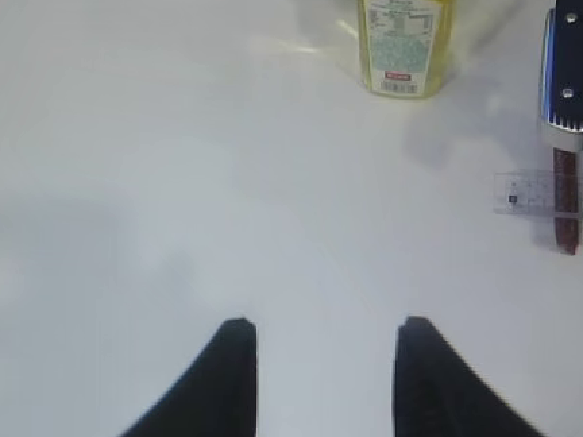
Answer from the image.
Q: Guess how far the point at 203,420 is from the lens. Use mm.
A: Somewhere near 86 mm.
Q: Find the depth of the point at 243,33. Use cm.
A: Its depth is about 51.8 cm.
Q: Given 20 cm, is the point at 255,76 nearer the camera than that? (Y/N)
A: N
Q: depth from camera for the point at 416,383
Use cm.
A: The depth is 9.8 cm.
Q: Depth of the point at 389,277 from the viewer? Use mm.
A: Maybe 446 mm.
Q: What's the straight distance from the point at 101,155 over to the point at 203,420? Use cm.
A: Just about 44.3 cm.
